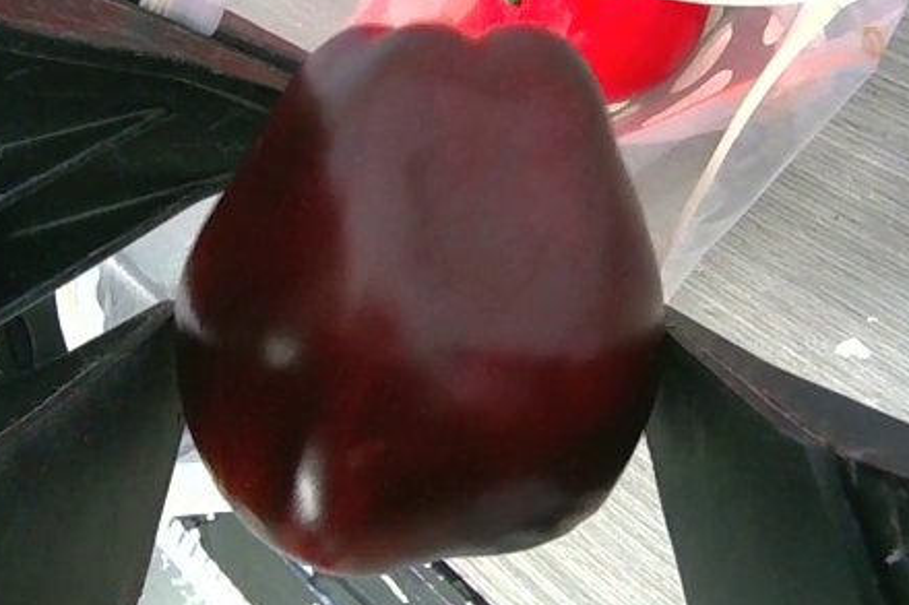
Question: For a two-finger grasp, how wide is the red fruit seen at <422, 306> (centimeters)?
Answer: 7.0

Question: Distance of the red fruit seen at <422, 306> from the lens (centimeters)?
Answer: 10.3

